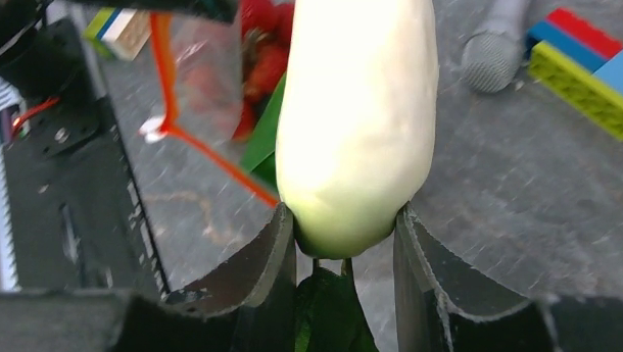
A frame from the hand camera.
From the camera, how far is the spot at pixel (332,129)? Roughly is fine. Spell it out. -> one hundred twenty-three millimetres
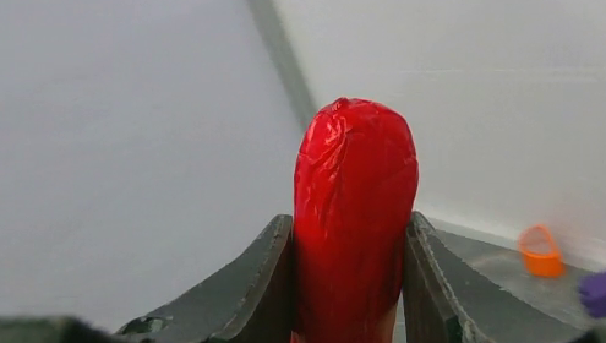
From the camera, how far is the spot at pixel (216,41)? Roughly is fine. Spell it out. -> eight hundred nine millimetres
